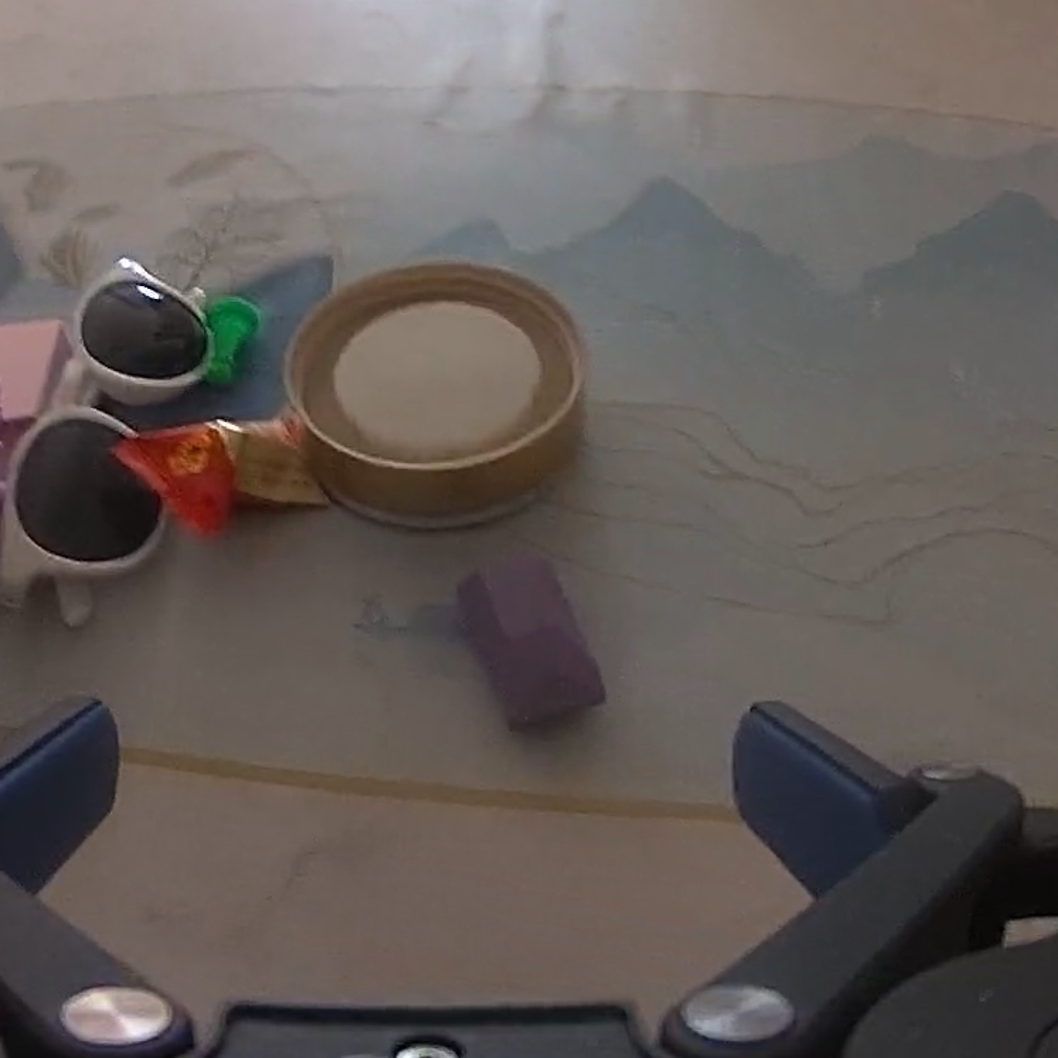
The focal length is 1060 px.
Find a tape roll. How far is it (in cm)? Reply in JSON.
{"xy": [441, 394], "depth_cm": 26.6}
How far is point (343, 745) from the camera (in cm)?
22.4
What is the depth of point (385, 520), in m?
0.26
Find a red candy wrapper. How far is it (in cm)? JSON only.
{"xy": [221, 472], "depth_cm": 25.2}
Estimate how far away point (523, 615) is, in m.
0.23
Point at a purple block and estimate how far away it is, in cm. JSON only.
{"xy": [533, 642], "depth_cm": 22.1}
